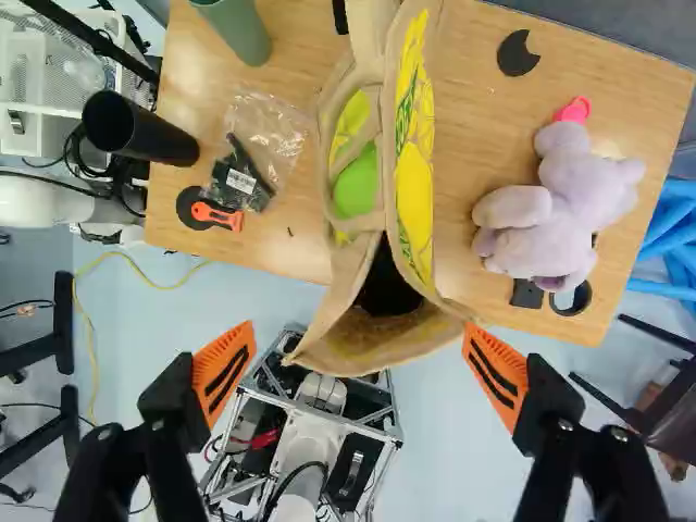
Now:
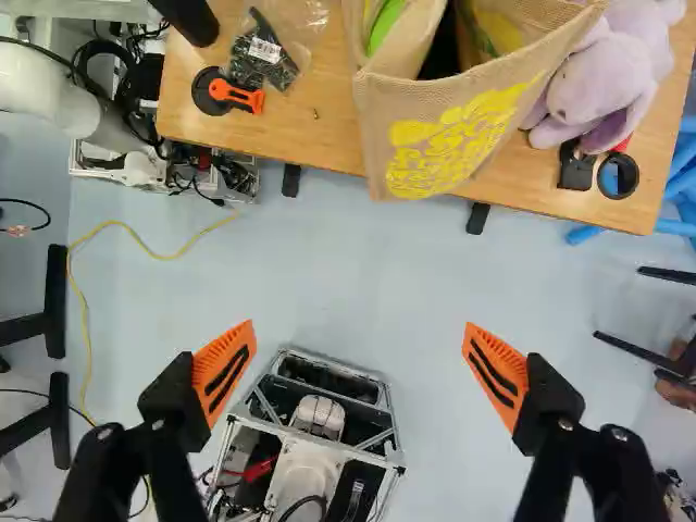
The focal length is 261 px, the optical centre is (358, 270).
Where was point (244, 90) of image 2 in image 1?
[223, 212]
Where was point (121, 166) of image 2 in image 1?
[117, 241]
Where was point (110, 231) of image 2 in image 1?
[112, 259]
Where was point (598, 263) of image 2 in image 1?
hidden
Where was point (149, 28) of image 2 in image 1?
hidden
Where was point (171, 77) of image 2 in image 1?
[156, 194]
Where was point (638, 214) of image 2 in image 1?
[591, 329]
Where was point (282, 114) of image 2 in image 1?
[259, 231]
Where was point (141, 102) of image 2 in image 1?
[134, 182]
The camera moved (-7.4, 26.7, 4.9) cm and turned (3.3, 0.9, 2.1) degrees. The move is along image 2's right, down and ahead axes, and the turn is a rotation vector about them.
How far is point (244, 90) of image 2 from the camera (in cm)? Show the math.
In image 1: (223, 212)
Lens distortion: small
Corrected for the turn = (223, 212) rotated by (-3.3, -0.9, -2.1) degrees = (217, 232)
Parallax in y = 232 − 90 = 142 px
Pixels from centre = 232 − 270 = -38 px
Depth = (focal length × move down − pixels from centre × move ahead) / parallax = (261 × 26.7 − (-38) × 4.9) / 142 = (6968.7 − (-186.2)) / 142 = 7154.9 / 142 = 50.4 cm
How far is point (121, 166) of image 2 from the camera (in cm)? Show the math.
In image 1: (117, 241)
Lens distortion: small
Corrected for the turn = (117, 241) rotated by (-3.3, -0.9, -2.1) degrees = (110, 265)
Parallax in y = 265 − 166 = 99 px
Pixels from centre = 265 − 270 = -5 px
Depth = (focal length × move down − pixels from centre × move ahead) / parallax = (261 × 26.7 − (-5) × 4.9) / 99 = (6968.7 − (-24.5)) / 99 = 6993.2 / 99 = 70.6 cm
